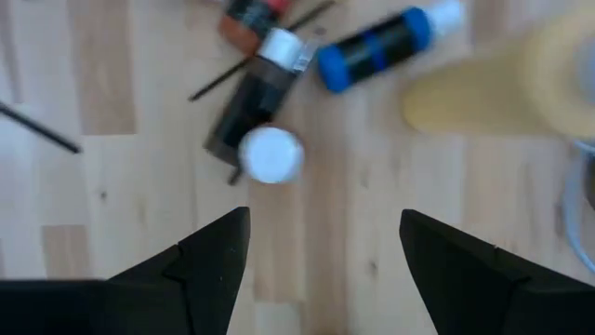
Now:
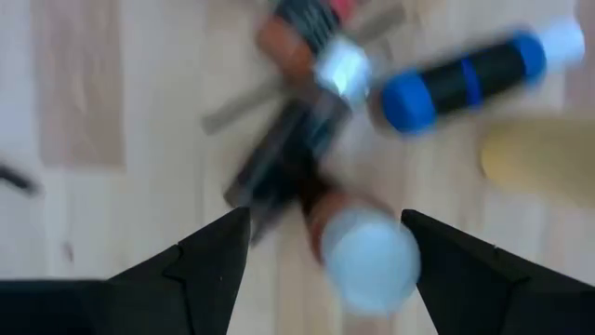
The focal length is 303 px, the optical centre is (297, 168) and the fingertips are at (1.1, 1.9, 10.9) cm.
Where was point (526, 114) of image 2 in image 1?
[432, 70]
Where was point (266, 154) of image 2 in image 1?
[231, 111]
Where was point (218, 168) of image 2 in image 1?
[200, 128]
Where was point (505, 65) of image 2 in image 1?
[400, 34]
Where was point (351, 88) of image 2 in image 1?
[286, 58]
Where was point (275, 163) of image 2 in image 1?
[239, 118]
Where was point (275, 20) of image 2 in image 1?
[230, 16]
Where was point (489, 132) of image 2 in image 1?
[406, 89]
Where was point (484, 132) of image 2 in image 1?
[402, 89]
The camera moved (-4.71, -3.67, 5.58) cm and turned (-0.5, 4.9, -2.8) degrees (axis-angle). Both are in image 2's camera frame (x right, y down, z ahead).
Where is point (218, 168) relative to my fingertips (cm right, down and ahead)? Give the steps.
Same point in image 1: (200, 128)
Lens distortion: small
With the camera's turn undone = (200, 128) rotated by (0.5, -4.9, 2.8) degrees = (173, 118)
Shift in y = 118 - 168 = -50 px
Pixels from centre = 118 - 168 = -50 px
Depth = (focal length · move down - pixels from centre · move ahead) / shift = (303 · (-3.67) - (-50) · 5.58) / (-50) = (-1112.01 - (-279)) / (-50) = -833.01 / (-50) = 16.7 cm
Right of the camera = (x - centre x) · depth / focal length = (218 - 297) · 16.7 / 303 = -4.4 cm
Down from the camera = (y - centre y) · depth / focal length = (168 - 168) · 16.7 / 303 = 0.0 cm
Offset = (right, down, depth) - fingertips = (-4.4, 0.0, 16.7) - (1.1, 1.9, 10.9) = (-5.5, -1.9, 5.8) cm
If I closed now, would that point be between the fingertips? no
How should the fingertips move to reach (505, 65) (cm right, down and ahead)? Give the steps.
Same point in image 1: (400, 34)
Lens distortion: small
With the camera's turn undone = (400, 34) rotated by (0.5, -4.9, 2.8) degrees = (378, 39)
Shift in x = 378 - 505 = -127 px
Pixels from centre = 378 - 297 = 81 px
Depth = (focal length · move right - pixels from centre · move ahead) / shift = (303 · (-4.71) - 81 · 5.58) / (-127) = (-1427.13 - 451.98) / (-127) = -1879.11 / (-127) = 14.8 cm
Right of the camera ≈ 10.3 cm
Down from the camera ≈ -5.1 cm
Offset = (right, down, depth) - fingertips = (10.3, -5.1, 14.8) - (1.1, 1.9, 10.9) = (9.2, -7.0, 3.9) cm
If I closed now, would that point be between the fingertips? no
